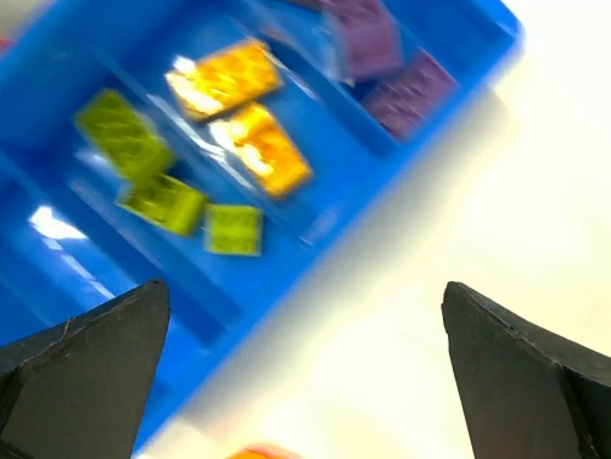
1. If y increases upward from the bottom of the image, is the y of the yellow lego at (240,73) minus the y of the small lime green plastic brick at (234,225) positive or negative?
a) negative
b) positive
b
2. Would a gripper nudging the bright blue four-compartment plastic tray at (28,241) straight to the image's closest side edge push it right or left?
a) left
b) right
a
3. Would turning the camera to the right make the bright blue four-compartment plastic tray at (28,241) drift toward the edge of the frame?
a) no
b) yes
b
